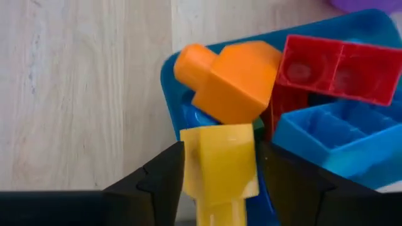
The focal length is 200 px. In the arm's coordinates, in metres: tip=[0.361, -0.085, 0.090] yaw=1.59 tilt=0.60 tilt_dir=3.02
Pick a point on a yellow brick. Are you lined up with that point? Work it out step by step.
Yellow brick: at (221, 165)
Spot straight below the gripper: (221, 149)
Error right in the picture ≈ -0.002 m
Error up in the picture ≈ -0.008 m
Picture right, in the arm's axes = (cos(yaw), sin(yaw)) = (cos(1.59), sin(1.59)) = (-0.019, 1.000)
Picture up, in the arm's axes = (-sin(yaw), cos(yaw)) = (-1.000, -0.019)
Move = error right × picture right + error up × picture up = -0.002 × (-0.019, 1.000) + (-0.008) × (-1.000, -0.019) = (0.008, -0.002) m
New position = tip + move = (0.361, -0.085) + (0.008, -0.002) = (0.369, -0.087) m
Length of the move = √(0.008² + (-0.002)²) = 0.008 m
Lined up (within 0.02 m)? 0.008 < 0.02, so yes
